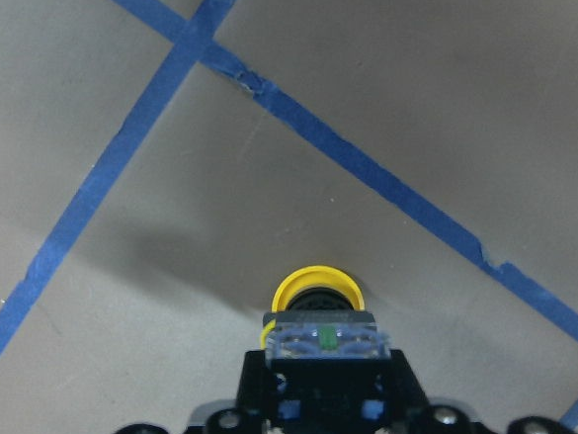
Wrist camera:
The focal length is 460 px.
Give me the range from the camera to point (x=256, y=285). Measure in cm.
approximately 19.8cm

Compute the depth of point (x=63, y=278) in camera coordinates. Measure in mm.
approximately 193mm

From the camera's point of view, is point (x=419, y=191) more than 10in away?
no

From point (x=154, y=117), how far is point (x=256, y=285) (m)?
approximately 0.081m

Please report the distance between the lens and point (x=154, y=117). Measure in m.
approximately 0.182m

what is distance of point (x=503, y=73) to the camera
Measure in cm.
approximately 18.7cm

